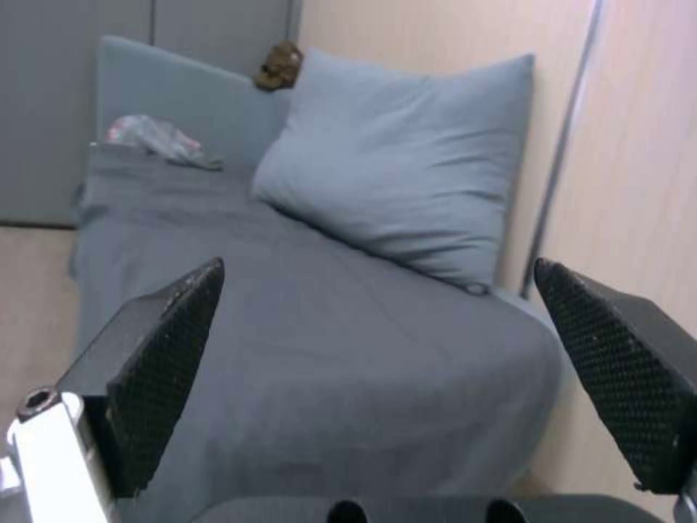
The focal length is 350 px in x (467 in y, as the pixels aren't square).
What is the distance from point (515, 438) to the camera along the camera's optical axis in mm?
593

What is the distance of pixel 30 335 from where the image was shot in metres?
0.799

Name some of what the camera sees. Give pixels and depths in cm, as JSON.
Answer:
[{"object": "soft blue cushion", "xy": [407, 159], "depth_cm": 81.8}]

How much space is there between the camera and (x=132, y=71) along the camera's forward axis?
1.254m

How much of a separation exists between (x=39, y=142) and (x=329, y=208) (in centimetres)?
118.1

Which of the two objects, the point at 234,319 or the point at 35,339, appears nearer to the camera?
the point at 234,319

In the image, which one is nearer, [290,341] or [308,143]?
[290,341]

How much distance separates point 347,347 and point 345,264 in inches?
11.16

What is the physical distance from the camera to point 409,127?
0.846 meters

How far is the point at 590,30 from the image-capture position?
731mm

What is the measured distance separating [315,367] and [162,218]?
1.337 feet

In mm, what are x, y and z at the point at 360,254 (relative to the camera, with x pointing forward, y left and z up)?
(779, -21, 10)

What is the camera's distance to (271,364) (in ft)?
1.117

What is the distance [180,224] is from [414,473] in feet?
1.562

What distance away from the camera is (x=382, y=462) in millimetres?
364

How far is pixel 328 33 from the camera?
4.823 ft

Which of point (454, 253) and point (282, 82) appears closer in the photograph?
point (454, 253)

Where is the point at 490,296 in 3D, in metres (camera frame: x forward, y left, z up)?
(0.765, -0.301, -0.059)
